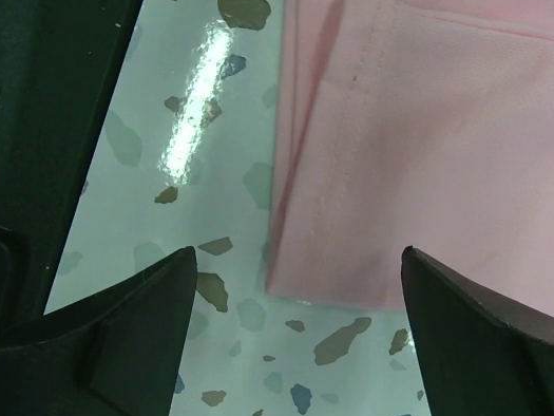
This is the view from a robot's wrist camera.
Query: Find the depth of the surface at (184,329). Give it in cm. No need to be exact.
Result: It's roughly 14 cm from the lens.
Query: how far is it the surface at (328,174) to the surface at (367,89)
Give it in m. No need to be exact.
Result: Looks like 0.04 m.
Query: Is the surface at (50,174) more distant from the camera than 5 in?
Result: yes
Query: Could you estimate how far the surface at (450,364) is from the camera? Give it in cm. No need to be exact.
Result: The depth is 10 cm.
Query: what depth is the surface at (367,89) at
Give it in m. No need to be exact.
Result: Close to 0.16 m.
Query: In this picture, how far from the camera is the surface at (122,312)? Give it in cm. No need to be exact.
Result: About 9 cm from the camera.
